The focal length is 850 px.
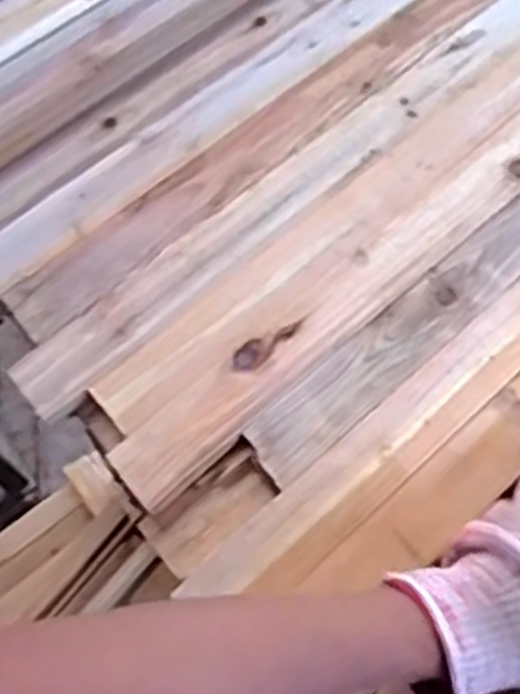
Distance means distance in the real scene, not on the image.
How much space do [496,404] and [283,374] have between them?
0.414 ft

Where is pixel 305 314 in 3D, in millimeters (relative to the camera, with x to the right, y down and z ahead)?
(29, -22, 523)

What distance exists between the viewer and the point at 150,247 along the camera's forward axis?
1.789ft

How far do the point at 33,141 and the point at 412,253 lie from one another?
267mm

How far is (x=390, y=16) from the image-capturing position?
591 millimetres

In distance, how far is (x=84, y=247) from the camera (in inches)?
21.69

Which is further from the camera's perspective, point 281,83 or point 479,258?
point 281,83

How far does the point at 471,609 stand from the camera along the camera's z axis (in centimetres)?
40.2

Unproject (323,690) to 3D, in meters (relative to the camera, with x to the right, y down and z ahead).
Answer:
(0.029, 0.146, 0.389)

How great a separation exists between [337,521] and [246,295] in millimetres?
146

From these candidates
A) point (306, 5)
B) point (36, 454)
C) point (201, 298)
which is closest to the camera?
point (201, 298)

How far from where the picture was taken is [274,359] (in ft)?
1.689

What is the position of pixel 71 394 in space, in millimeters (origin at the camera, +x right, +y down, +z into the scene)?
(-109, 25, 521)

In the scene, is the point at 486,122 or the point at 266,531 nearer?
the point at 266,531

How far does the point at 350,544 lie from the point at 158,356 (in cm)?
15.7

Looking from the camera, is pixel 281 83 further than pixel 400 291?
Yes

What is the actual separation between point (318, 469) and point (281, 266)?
129mm

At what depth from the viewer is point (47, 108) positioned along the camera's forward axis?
1.887 ft

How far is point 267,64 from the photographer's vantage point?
0.588 m

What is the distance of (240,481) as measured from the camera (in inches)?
19.91

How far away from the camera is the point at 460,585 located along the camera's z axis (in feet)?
1.380

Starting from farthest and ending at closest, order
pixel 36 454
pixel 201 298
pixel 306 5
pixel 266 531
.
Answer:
pixel 36 454 > pixel 306 5 > pixel 201 298 > pixel 266 531

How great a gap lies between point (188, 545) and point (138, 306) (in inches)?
5.66
